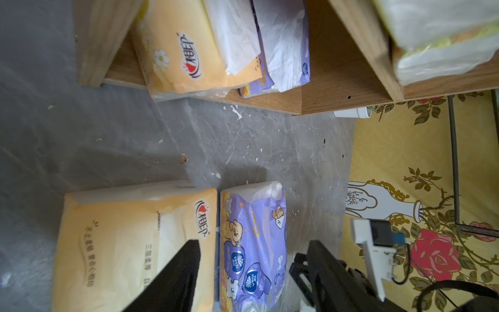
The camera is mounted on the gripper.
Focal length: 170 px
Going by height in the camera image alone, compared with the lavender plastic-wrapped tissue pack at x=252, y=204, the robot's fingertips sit lower.
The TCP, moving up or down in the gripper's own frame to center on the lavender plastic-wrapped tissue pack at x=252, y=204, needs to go 0.05 meters down.
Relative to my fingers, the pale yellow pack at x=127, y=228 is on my left.
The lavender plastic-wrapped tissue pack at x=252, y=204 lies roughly 0.10 meters from the fingertips.
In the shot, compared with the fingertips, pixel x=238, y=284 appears lower.
